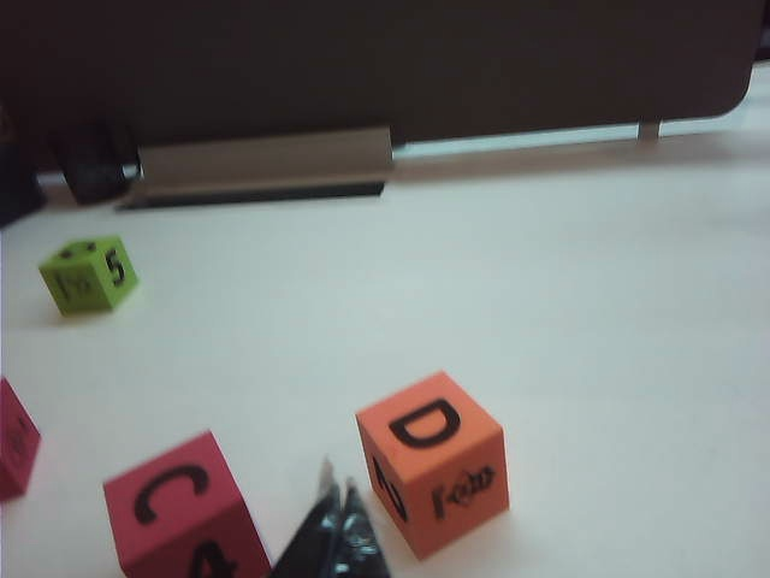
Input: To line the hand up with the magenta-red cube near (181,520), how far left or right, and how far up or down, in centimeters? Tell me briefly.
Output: The offset is 7.9 centimetres left and 11.7 centimetres down.
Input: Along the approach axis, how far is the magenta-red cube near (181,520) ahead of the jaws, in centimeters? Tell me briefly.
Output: Roughly 7.8 centimetres ahead of the tips.
